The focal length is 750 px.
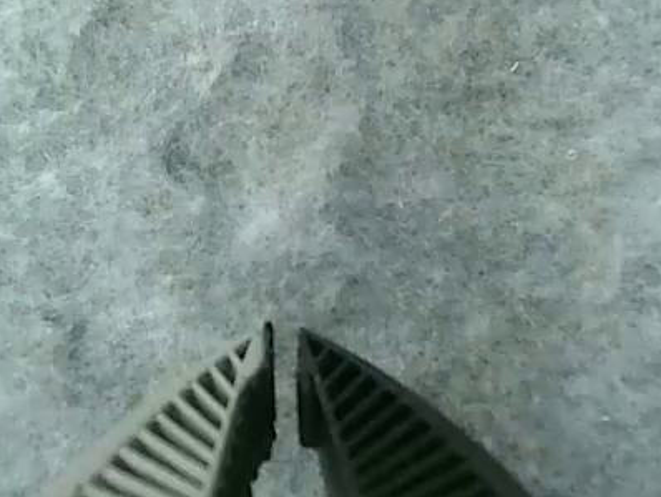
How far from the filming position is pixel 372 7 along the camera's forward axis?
0.158 m

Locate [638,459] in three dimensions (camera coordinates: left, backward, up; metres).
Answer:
(-0.056, -0.134, -0.038)

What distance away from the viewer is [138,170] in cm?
15.1

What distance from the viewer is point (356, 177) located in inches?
5.86

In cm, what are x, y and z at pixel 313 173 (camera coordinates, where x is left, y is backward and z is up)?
(0.3, -14.9, 1.5)

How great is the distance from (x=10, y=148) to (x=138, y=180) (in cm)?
2.7

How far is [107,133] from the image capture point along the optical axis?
0.504ft

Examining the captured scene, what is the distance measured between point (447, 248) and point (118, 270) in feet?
0.209

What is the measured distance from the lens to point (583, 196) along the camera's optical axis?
146 mm

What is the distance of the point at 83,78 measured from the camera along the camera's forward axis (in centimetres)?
15.7

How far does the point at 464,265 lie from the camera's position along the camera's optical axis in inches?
5.65

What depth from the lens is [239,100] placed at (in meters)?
0.154

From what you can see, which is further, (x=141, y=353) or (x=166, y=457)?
(x=141, y=353)

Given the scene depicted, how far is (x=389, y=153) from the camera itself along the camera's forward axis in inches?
5.90

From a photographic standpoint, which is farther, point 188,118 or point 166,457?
point 188,118

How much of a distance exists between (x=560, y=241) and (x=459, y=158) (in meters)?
0.026

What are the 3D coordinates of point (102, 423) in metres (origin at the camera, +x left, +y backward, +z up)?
(0.042, -0.140, -0.032)

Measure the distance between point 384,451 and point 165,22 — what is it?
0.339ft

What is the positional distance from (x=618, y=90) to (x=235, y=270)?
8.5cm

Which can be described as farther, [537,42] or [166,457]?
[537,42]

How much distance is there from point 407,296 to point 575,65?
0.194ft
